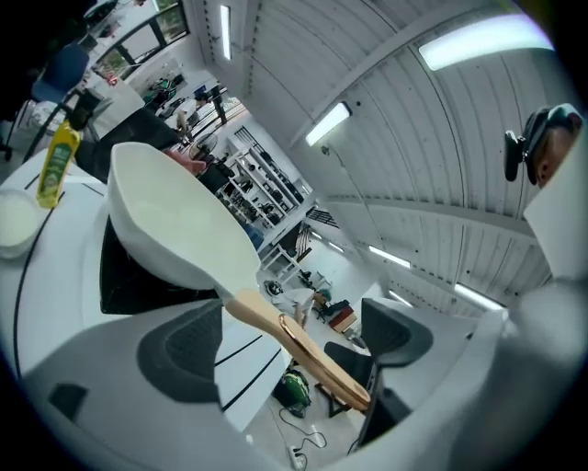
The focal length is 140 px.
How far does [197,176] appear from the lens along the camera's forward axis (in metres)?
2.021

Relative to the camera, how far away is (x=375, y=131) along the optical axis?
4.752ft

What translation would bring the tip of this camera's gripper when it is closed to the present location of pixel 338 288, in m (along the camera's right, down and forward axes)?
(1.559, 1.919, 4.548)

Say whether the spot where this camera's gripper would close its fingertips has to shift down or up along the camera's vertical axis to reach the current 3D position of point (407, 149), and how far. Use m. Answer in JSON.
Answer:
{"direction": "up", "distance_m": 1.103}

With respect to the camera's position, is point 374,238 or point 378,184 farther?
point 374,238

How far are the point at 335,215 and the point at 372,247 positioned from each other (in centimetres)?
151.7

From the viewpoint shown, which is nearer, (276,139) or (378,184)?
(378,184)

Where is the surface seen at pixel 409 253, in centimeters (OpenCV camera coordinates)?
(265.6, 46.4, 266.9)

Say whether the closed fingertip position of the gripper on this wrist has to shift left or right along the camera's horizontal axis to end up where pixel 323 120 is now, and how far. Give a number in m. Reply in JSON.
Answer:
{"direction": "right", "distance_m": 0.387}

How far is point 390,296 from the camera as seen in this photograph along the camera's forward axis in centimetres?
419.7

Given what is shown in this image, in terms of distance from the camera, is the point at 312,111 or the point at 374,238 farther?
the point at 374,238

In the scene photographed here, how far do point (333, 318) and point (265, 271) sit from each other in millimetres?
2879

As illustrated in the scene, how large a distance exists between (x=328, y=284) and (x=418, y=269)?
3.022 metres

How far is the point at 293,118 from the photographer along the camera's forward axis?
2339mm

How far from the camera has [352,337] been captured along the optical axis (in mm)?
4288

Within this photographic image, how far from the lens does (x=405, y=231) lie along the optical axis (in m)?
2.341

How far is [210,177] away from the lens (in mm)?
2261

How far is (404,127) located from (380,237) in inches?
106.58

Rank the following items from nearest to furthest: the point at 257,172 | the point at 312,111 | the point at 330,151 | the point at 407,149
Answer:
1. the point at 407,149
2. the point at 312,111
3. the point at 330,151
4. the point at 257,172

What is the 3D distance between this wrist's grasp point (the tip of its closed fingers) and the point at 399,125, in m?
2.056

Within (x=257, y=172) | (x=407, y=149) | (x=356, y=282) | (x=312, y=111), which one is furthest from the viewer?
(x=356, y=282)

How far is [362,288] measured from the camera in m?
4.239

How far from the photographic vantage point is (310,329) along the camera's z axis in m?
3.081

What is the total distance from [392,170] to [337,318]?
4480 mm

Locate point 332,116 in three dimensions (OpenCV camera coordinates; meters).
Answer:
(0.467, -1.471, 1.403)

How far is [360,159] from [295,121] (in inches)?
61.28

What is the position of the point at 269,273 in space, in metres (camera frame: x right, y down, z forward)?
(-0.663, 1.058, 3.530)
